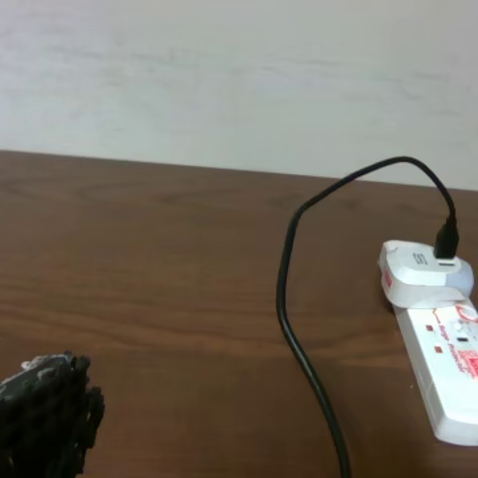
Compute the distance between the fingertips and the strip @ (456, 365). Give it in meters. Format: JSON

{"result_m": 0.232}

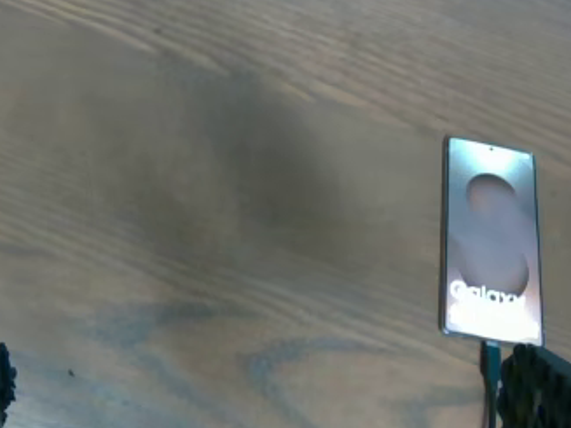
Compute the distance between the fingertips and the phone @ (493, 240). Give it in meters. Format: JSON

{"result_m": 0.390}

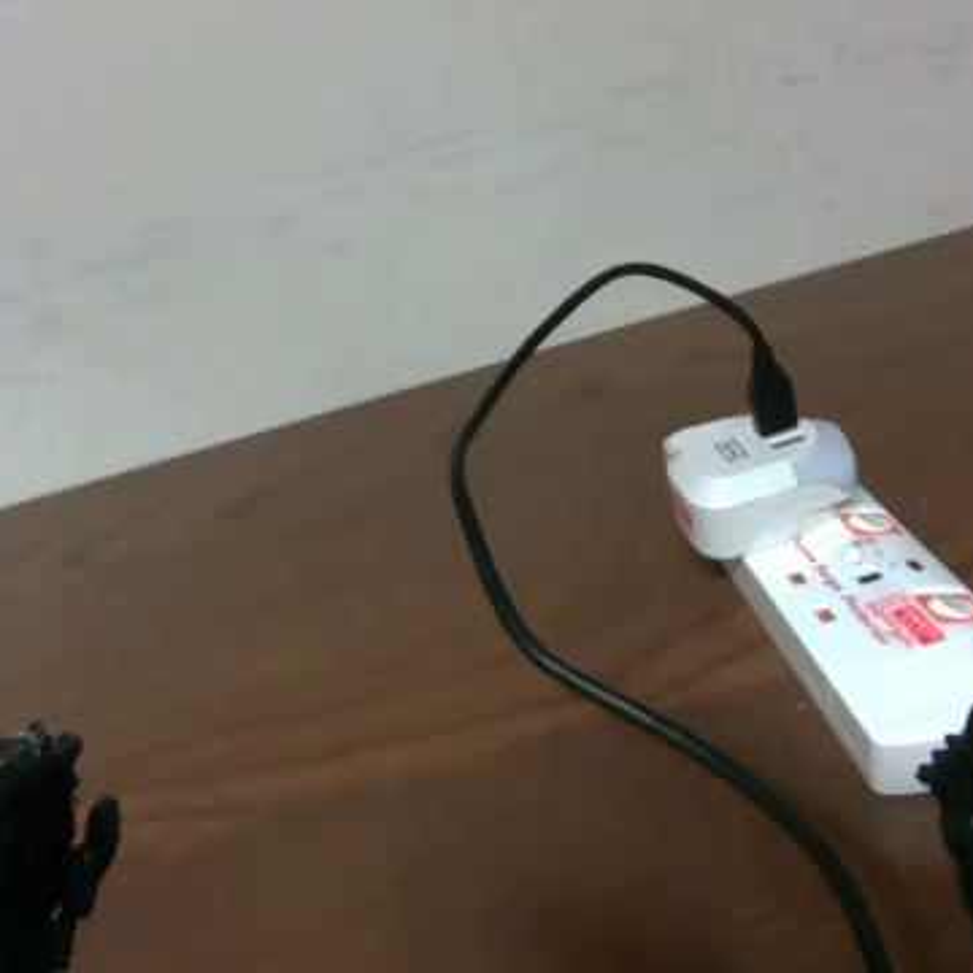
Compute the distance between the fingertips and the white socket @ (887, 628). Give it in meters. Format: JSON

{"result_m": 0.232}

